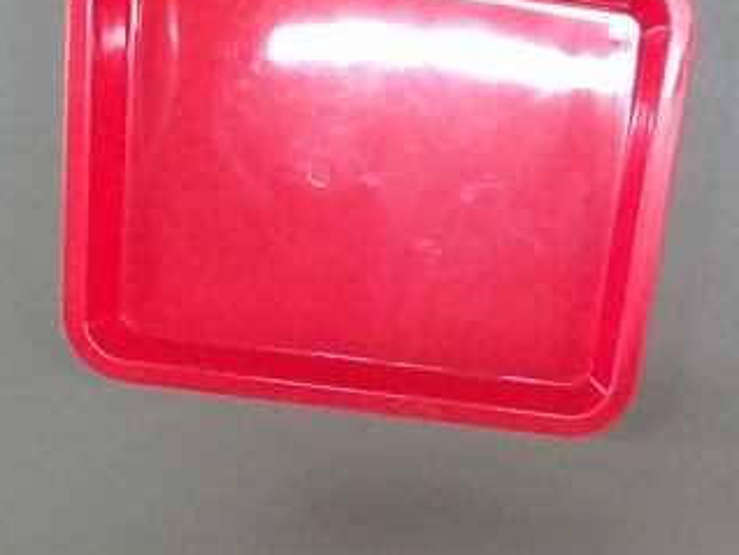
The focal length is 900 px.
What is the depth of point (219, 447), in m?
0.563
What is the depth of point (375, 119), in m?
0.514
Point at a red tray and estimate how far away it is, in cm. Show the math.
Position in the image: (370, 145)
Edges: (68, 126), (665, 202)
Size in pixels = √((665 − 68)² + (202 − 126)²) = 602 px
Real size ≈ 32.9 cm
Distance from the camera = focal length × real size ÷ size in pixels = 900 × 32.9 ÷ 602 = 49.2 cm
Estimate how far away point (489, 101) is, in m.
0.510
